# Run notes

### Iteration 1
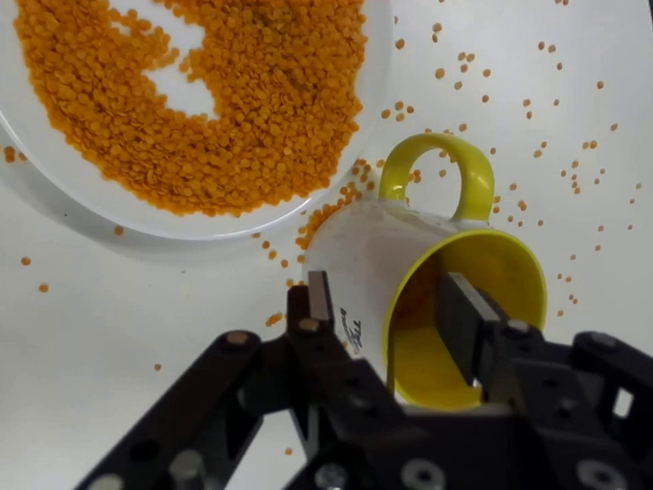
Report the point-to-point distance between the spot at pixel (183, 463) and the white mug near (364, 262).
138 mm.
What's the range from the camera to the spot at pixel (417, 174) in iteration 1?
284 mm.

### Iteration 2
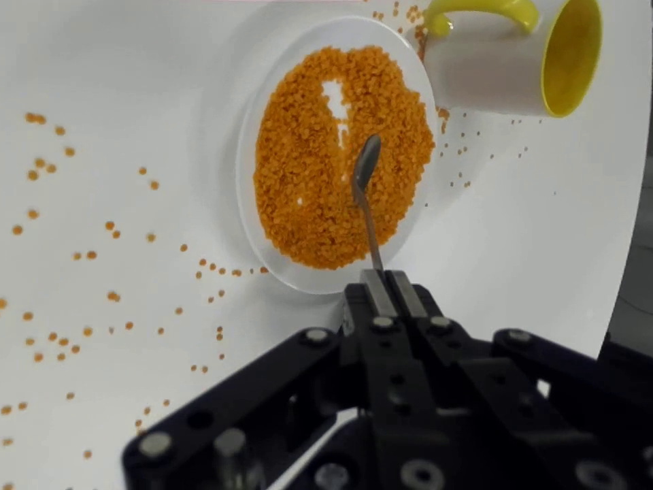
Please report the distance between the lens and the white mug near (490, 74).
333 mm.
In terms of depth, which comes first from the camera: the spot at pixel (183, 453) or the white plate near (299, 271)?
The spot at pixel (183, 453).

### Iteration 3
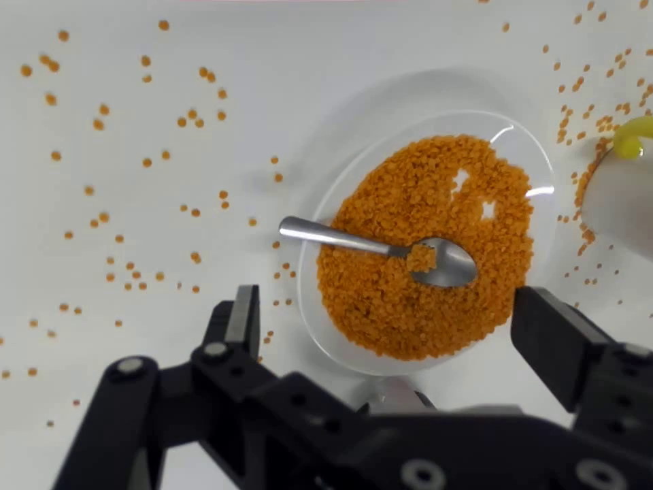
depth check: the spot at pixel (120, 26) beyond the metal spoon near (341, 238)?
No.
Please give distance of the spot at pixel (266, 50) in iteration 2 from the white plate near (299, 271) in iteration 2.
145 mm.
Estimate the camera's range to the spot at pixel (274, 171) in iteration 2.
293 mm.
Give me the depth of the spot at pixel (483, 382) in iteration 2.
99 mm.
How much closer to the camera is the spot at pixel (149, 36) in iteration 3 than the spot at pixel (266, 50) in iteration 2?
72 mm.
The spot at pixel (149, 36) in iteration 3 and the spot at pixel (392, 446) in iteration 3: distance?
201 mm.
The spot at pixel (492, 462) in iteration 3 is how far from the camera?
76 mm.
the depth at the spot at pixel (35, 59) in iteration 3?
191 mm.
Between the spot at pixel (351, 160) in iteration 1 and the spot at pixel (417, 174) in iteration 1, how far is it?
55 mm.
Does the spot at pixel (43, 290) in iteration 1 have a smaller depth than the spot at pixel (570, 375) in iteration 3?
No.
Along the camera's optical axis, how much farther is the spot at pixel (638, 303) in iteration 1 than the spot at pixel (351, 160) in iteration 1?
151 mm.
